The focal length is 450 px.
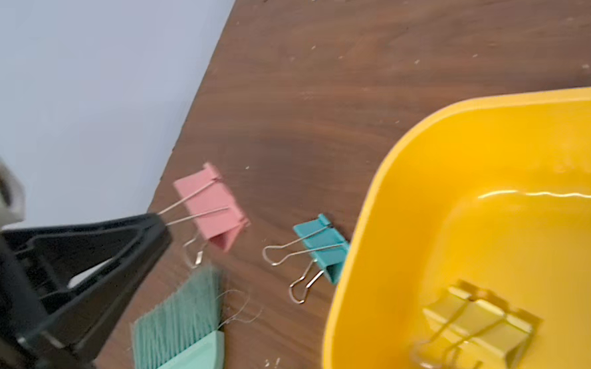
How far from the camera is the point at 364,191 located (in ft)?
1.119

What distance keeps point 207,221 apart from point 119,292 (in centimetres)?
6.9

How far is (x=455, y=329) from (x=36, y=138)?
47.9 centimetres

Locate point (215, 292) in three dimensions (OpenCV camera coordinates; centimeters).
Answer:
(-7.0, 9.2, 40.0)

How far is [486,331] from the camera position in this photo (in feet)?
0.717

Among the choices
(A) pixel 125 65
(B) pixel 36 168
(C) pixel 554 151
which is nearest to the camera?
(C) pixel 554 151

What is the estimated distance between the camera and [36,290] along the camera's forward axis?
0.731 feet

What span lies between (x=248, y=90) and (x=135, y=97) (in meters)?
0.151

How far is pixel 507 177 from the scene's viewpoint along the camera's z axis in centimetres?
24.9

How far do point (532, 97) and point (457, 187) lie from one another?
0.071 meters

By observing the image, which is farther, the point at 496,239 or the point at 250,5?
the point at 250,5

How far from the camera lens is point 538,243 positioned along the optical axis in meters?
0.234

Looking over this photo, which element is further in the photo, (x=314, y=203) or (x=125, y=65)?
(x=125, y=65)

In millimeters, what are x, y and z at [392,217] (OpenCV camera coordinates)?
(56, 18, 251)

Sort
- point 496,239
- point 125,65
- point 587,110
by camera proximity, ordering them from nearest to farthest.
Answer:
point 587,110 < point 496,239 < point 125,65

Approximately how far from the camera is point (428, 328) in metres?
0.250

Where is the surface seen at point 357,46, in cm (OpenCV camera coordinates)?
(5.9, -11.3, 42.8)

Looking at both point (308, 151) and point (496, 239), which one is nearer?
point (496, 239)

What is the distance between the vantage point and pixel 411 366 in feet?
0.812

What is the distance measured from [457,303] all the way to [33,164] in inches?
18.52

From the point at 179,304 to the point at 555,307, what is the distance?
1.072ft

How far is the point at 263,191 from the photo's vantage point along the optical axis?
0.424 metres

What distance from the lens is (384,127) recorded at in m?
0.358
